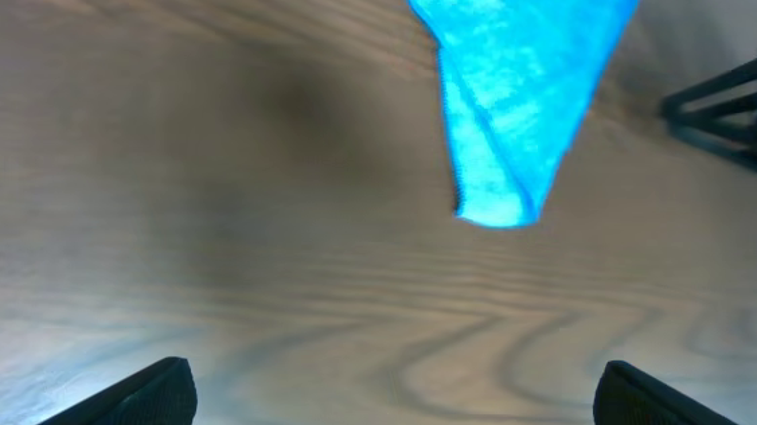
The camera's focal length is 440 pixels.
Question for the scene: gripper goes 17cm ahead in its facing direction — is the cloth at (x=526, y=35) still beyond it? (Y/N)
Y.
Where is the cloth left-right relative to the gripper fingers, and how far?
12.2cm to the right.
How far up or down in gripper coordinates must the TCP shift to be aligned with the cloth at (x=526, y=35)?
5.5cm up.
